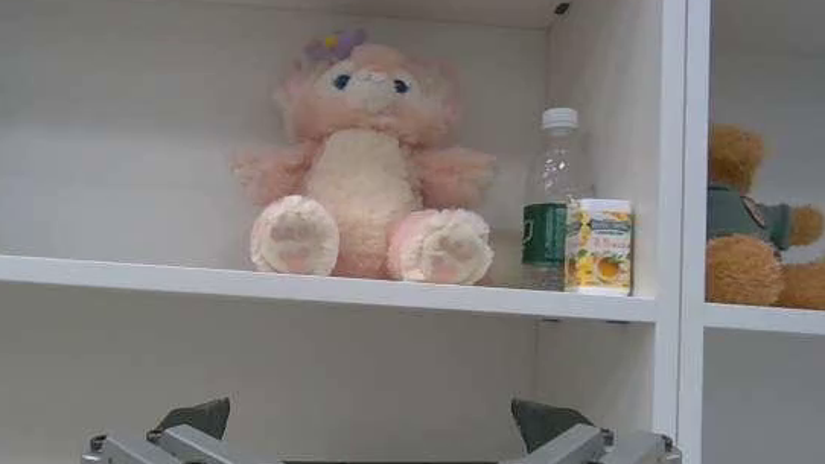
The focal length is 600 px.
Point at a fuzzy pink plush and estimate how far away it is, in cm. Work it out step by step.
Location: (372, 193)
Edges: (267, 154), (492, 169)
Span in pixels = √((492 - 267)² + (169 - 154)²) = 225 px
True span ≈ 21.1 cm
Depth = focal length × true span / span in pixels = 600 × 21.1 / 225 = 56.3 cm
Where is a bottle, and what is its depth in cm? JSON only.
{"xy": [557, 178], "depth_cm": 54.6}
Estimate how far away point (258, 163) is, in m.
0.550
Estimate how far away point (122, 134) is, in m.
0.670
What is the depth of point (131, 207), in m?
0.665
